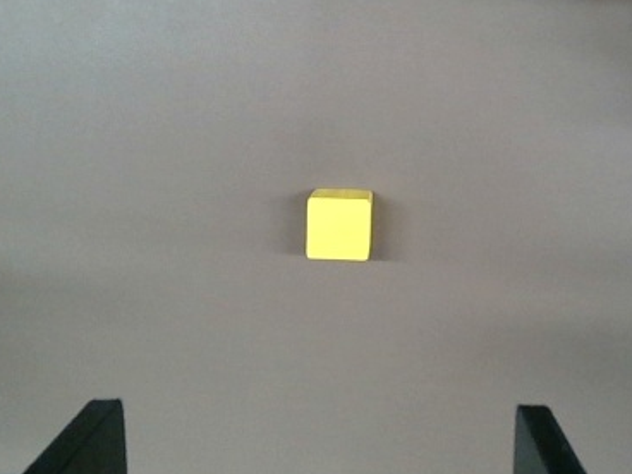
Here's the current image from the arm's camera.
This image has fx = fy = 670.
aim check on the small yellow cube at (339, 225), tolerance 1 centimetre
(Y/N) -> N
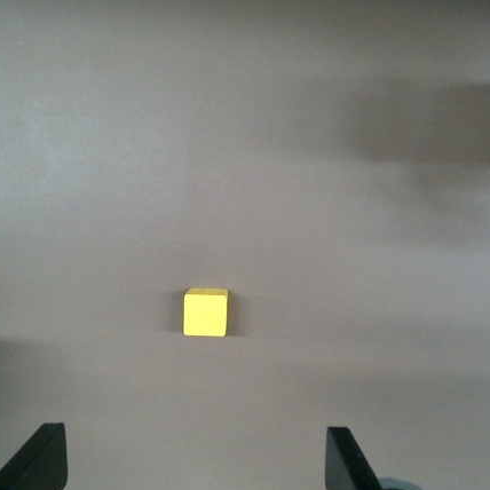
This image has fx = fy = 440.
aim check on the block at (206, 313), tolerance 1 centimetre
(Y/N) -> N
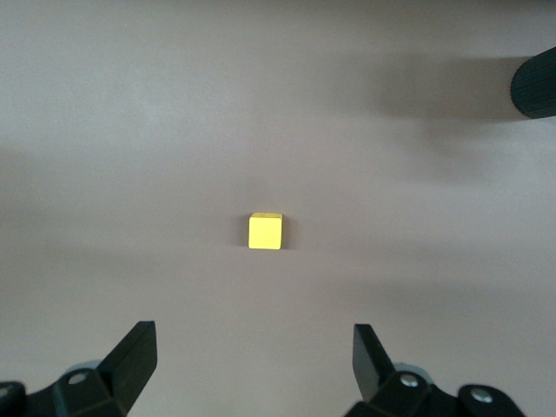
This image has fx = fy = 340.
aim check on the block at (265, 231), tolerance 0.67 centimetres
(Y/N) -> N
